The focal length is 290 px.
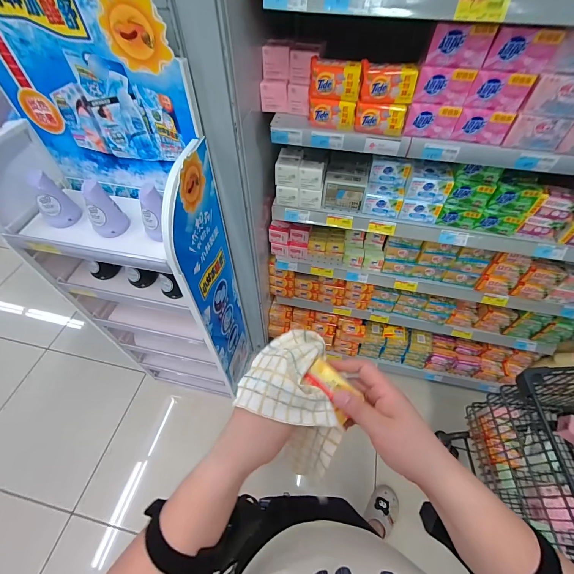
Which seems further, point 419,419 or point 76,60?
point 76,60

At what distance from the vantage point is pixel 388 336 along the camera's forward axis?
52.85 inches

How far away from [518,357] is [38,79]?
185.3 cm

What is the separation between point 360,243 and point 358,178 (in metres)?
0.29

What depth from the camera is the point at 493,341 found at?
1.27 meters

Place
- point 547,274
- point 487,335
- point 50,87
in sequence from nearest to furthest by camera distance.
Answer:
point 50,87 → point 547,274 → point 487,335

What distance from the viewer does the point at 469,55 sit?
0.58 meters

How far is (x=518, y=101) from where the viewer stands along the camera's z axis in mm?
608

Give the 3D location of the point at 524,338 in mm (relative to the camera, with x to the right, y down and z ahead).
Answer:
(988, 216, 1215)

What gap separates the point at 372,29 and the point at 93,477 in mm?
1967

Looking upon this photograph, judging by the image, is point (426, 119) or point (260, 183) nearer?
point (426, 119)

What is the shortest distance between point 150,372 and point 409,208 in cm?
132.4

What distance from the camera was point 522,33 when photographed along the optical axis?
53.3 centimetres

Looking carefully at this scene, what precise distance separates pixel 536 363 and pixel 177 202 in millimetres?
1595

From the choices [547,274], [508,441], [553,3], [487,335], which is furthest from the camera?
[487,335]

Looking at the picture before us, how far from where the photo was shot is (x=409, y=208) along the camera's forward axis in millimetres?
855

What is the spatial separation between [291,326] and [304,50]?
102.5 centimetres

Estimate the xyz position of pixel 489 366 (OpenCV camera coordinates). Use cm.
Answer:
(92.2, 36.2, 132.7)

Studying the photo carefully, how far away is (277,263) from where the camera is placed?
1133mm

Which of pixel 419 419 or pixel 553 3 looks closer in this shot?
pixel 419 419

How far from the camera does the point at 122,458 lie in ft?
4.33

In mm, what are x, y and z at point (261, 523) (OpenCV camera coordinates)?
(-39, 359, 442)

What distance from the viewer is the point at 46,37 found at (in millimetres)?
533
